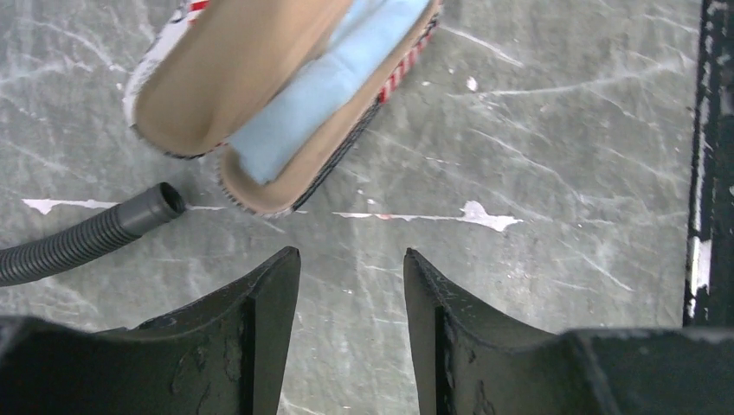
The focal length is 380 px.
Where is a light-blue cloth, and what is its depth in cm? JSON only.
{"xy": [376, 25], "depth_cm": 20.1}
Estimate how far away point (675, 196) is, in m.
0.225
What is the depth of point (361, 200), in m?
0.238
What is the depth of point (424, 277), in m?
0.106
